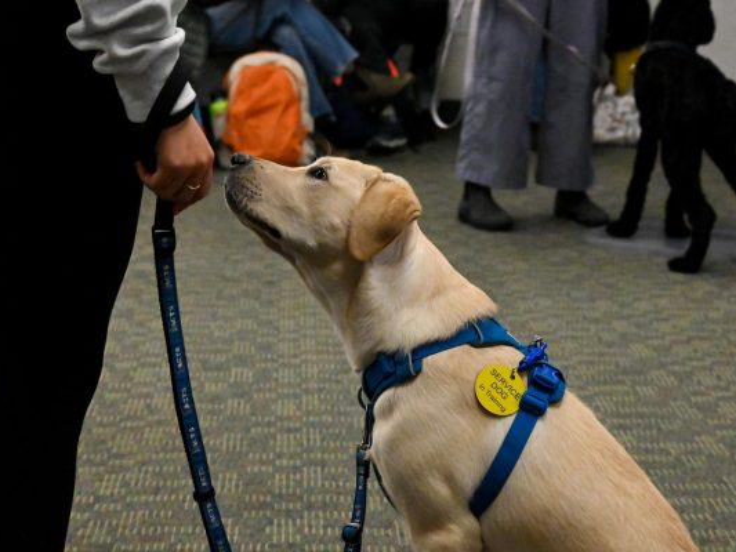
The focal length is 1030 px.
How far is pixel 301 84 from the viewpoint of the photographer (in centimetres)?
465

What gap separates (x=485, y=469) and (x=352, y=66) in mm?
3953

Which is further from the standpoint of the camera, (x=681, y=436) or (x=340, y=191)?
(x=681, y=436)

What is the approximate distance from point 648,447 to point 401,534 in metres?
0.63

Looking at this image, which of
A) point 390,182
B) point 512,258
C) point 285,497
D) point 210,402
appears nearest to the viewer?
point 390,182

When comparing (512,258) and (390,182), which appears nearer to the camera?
(390,182)

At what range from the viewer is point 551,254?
3565 millimetres

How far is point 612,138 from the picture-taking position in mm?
5450

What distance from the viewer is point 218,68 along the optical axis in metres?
5.04

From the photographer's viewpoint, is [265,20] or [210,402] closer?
[210,402]

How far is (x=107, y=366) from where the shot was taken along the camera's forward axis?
255 centimetres

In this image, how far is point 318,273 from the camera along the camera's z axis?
146 cm

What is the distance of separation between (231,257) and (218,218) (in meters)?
0.53

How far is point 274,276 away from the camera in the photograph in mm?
3298

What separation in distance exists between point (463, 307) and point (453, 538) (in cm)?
31

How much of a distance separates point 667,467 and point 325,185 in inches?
40.6

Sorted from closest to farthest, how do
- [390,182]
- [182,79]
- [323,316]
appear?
[182,79] < [390,182] < [323,316]

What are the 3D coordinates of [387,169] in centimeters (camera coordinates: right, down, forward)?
(9, -51, 490)

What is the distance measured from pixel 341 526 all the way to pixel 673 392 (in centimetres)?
99

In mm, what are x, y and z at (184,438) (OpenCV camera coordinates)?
(-242, 214, 1354)

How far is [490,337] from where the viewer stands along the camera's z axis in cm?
139

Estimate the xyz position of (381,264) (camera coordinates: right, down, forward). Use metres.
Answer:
(0.02, -0.02, 1.41)

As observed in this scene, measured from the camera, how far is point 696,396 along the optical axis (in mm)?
2402
